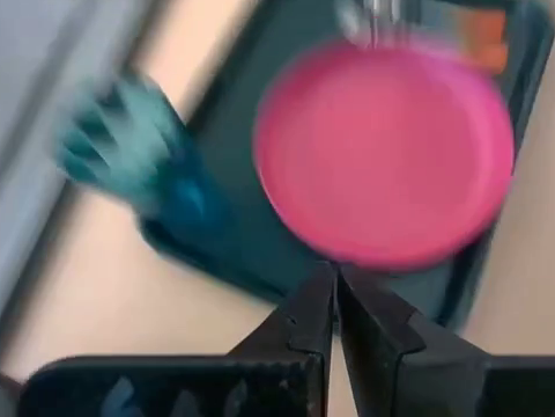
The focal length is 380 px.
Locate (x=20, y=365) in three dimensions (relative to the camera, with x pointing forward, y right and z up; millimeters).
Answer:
(425, -283, -173)

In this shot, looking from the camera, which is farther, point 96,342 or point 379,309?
point 96,342

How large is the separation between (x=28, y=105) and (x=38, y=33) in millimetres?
132

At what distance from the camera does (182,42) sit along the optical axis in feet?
1.844

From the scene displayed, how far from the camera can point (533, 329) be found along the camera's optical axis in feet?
1.163

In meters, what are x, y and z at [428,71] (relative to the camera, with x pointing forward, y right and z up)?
(0.406, 0.168, 0.152)

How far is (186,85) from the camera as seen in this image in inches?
20.67

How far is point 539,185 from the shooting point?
410mm

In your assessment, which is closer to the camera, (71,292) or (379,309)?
(379,309)

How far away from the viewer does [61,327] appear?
0.435m

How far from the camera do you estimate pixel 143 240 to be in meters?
0.459

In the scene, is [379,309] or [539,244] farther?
[539,244]

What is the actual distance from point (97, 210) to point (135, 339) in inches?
6.93

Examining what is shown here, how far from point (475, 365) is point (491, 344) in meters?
0.390

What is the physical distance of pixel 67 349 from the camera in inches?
16.70

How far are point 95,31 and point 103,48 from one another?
0.124ft

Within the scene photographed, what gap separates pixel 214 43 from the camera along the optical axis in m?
0.549

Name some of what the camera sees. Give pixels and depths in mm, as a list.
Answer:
- fork (489,42): 453 mm
